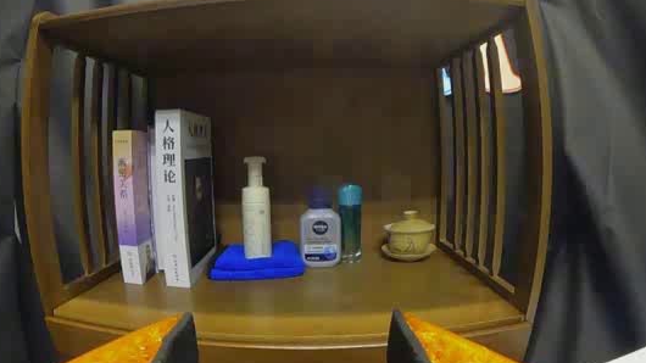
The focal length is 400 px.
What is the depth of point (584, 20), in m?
1.033
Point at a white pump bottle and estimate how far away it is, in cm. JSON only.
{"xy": [252, 196], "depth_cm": 60.5}
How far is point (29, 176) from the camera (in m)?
0.364
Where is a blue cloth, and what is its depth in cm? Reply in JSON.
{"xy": [279, 266], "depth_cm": 55.0}
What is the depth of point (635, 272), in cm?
70.3
